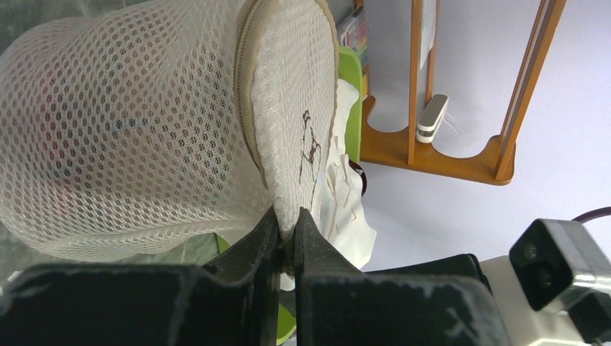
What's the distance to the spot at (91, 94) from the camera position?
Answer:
12.3 cm
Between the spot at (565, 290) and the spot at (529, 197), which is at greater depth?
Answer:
The spot at (529, 197)
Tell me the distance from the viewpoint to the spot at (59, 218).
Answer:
13.6 cm
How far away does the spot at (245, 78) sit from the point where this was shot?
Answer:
10.7 cm
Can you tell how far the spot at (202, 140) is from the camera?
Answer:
12.5 cm
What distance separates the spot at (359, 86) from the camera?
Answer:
46.2 cm
